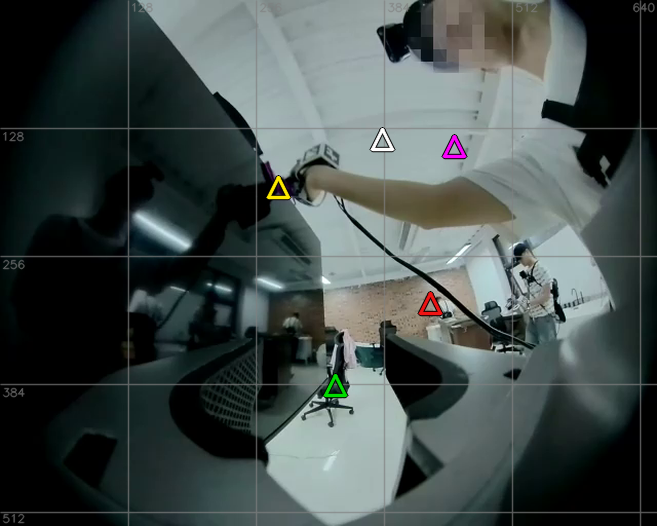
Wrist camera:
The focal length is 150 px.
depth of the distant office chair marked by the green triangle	1.71 m
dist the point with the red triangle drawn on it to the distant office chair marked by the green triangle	4.30 m
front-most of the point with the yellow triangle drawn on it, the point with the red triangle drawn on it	The point with the yellow triangle drawn on it
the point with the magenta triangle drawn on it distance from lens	1.34 m
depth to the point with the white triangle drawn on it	1.39 m
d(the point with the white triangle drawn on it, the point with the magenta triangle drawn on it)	0.98 m
